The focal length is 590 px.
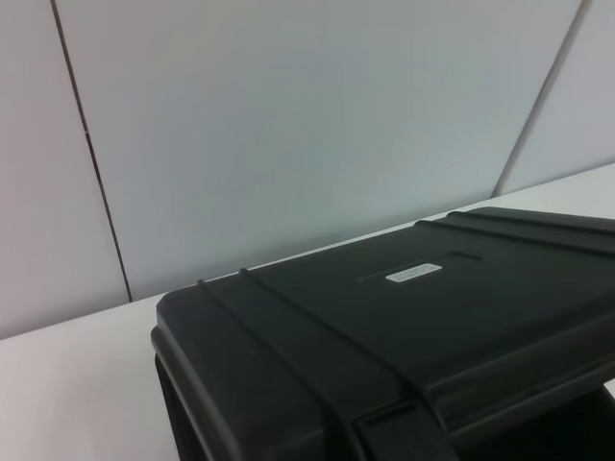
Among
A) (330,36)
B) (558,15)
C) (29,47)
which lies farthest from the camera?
(558,15)

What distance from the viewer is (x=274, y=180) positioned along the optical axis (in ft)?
1.61

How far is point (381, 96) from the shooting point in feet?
1.55

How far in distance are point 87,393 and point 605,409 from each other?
362 mm

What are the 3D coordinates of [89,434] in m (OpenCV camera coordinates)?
(-0.161, 0.146, 0.440)

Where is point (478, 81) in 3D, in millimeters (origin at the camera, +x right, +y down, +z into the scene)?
(146, -133, 505)

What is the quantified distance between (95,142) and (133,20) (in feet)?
0.29

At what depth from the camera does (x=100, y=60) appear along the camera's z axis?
1.184ft

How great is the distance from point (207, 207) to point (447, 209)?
10.61 inches

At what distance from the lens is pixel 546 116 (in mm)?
575

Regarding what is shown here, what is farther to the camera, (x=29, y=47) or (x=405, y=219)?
(x=405, y=219)

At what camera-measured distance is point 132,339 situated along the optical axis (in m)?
0.49

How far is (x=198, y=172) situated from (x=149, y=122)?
61 millimetres

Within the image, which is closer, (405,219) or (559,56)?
(559,56)

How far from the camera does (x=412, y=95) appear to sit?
0.49 m

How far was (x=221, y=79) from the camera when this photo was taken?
15.87 inches

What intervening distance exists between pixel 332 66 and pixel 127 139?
157 millimetres

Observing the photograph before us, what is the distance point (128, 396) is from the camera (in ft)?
1.51

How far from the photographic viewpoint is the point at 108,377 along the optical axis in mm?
469

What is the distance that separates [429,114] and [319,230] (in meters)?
0.15

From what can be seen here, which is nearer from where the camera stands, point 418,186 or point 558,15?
point 558,15

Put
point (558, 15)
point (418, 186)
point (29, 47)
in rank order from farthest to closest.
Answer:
point (418, 186), point (558, 15), point (29, 47)

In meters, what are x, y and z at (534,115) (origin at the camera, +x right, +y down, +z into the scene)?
(0.218, -0.117, 0.568)
